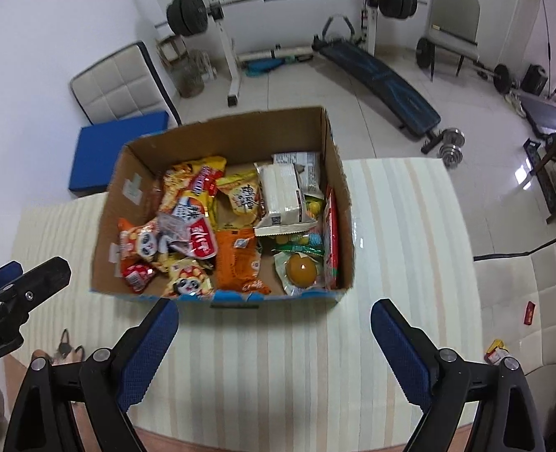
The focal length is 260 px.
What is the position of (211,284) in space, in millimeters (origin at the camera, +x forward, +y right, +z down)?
(340, -92, 82)

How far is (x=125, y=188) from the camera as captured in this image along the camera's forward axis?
366 millimetres

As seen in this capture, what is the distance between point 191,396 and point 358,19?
2116 mm

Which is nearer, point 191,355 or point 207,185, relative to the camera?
point 191,355

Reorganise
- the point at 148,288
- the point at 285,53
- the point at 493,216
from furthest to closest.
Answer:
the point at 285,53, the point at 493,216, the point at 148,288

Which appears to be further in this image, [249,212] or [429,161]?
[429,161]

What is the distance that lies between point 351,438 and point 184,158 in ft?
1.668

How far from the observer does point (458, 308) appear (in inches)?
11.64

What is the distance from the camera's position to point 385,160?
0.407 metres

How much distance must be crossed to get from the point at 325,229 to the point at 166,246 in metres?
0.228

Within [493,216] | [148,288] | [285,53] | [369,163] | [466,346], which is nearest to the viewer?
[466,346]

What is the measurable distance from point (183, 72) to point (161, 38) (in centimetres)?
34.2

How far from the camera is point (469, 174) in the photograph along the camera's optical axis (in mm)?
1127

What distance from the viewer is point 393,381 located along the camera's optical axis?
0.273 m

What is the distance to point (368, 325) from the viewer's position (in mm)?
313

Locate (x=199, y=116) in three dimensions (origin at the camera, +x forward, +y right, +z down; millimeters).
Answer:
(1558, -526, -736)

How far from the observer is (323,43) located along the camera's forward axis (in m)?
1.419

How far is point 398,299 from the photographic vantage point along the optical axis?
12.57 inches

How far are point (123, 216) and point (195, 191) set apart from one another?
12.9cm

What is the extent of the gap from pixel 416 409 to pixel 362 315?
0.171m

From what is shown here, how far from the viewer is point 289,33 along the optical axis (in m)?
1.483

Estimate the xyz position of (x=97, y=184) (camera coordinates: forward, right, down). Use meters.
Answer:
(0.758, -0.662, -0.154)
